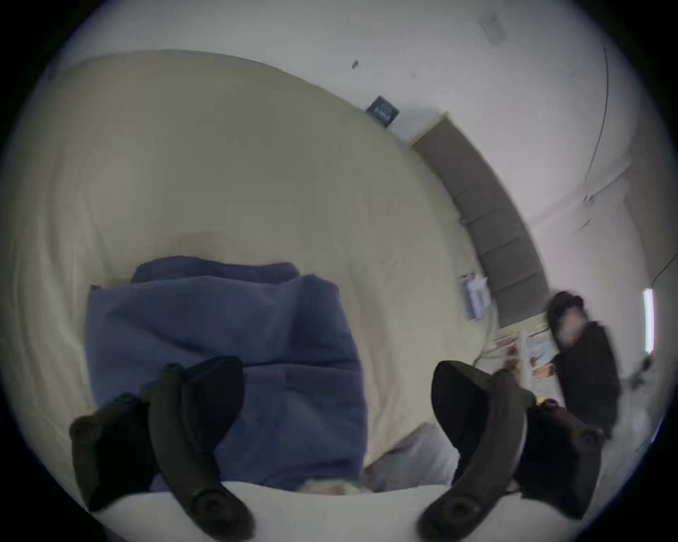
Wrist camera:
Input: From this vantage point, how far off is the spot at (414,300)? Answer in centimetres. Reply in plain English.
Output: Roughly 35.0 cm from the viewpoint.
Input: The spot at (342,125): more than 100 cm from the lens or not?
Output: No
Input: Figure out whether the spot at (413,236) or the spot at (503,265) is nearer the camera. Reply in plain English.
Output: I'd say the spot at (413,236).
Input: If I'm looking through this camera, how far away is the spot at (260,221)? Answer in centimetres. Reply in plain English.
Output: Depth: 20.3 cm.
